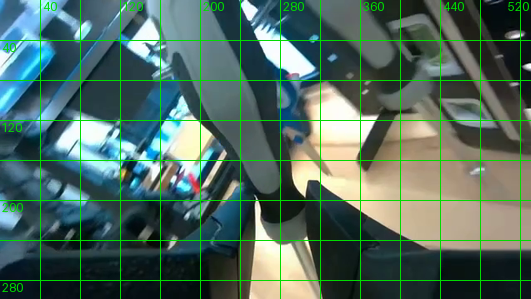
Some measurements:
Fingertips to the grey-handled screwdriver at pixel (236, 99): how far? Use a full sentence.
The gap from the gripper tips to the grey-handled screwdriver at pixel (236, 99) is around 0.049m.
